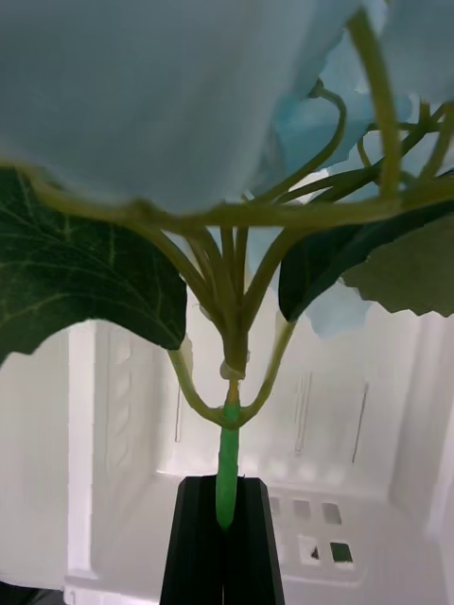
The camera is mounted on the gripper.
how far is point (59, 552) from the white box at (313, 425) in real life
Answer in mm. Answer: Somewhere around 292 millimetres.
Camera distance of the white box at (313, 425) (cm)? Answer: About 32.1 centimetres from the camera.
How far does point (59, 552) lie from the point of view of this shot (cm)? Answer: It's 37.5 centimetres away.
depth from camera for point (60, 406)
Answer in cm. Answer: 33.9 centimetres or so.
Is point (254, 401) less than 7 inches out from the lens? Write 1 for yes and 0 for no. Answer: 0
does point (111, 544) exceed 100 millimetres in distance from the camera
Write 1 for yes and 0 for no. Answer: 1
